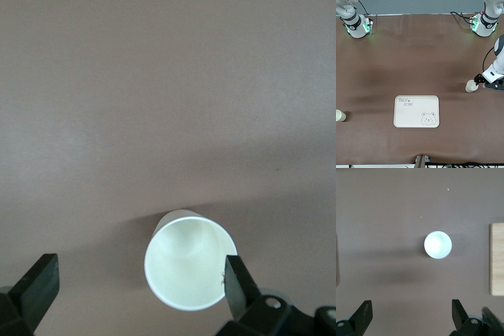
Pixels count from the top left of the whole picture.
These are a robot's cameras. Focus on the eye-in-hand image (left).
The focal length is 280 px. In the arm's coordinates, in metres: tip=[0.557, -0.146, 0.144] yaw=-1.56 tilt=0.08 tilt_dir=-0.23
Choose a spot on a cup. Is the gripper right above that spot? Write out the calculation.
Cup: pixel (190, 268)
Spot straight below the gripper: (147, 219)
Gap right in the picture ≈ 0.043 m
Gap up in the picture ≈ -0.044 m
Picture right, in the arm's axes = (cos(yaw), sin(yaw)) = (cos(-1.56), sin(-1.56)) = (0.011, -1.000)
Picture up, in the arm's axes = (-sin(yaw), cos(yaw)) = (1.000, 0.011)
Move = gap right × picture right + gap up × picture up = 0.043 × (0.011, -1.000) + (-0.044) × (1.000, 0.011) = (-0.044, -0.043) m
Goal = tip + move = (0.557, -0.146) + (-0.044, -0.043) = (0.513, -0.189) m
Distance to move = √((-0.044)² + (-0.043)²) = 0.062 m
Lined up (within 0.02 m)? 0.062 ≥ 0.02, so no
